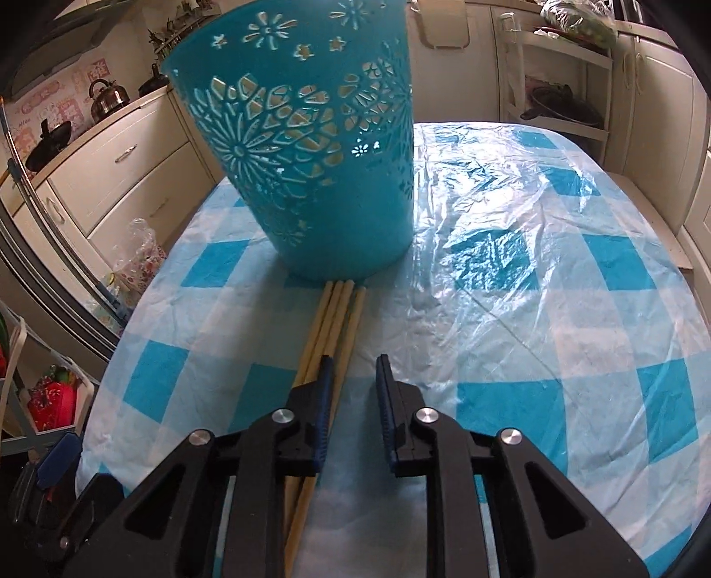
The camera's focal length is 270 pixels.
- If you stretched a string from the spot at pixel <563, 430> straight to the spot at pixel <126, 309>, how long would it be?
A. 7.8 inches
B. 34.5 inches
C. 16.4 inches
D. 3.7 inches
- B
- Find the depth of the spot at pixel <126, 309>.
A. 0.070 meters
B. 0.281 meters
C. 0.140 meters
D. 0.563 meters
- D
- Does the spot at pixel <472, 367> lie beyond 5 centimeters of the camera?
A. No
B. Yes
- B
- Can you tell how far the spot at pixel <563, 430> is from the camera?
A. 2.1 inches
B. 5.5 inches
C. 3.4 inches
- C
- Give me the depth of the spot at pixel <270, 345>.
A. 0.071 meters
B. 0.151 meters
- B
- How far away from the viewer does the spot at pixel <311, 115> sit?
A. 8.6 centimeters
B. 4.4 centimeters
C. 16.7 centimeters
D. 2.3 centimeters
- A
